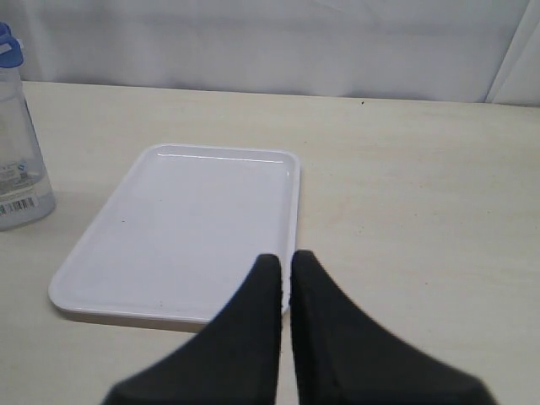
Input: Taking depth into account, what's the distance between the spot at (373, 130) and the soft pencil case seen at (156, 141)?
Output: I can't spot any soft pencil case.
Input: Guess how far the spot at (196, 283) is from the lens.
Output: 36.9 centimetres
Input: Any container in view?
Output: Yep
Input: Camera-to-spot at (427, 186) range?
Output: 50.9 centimetres
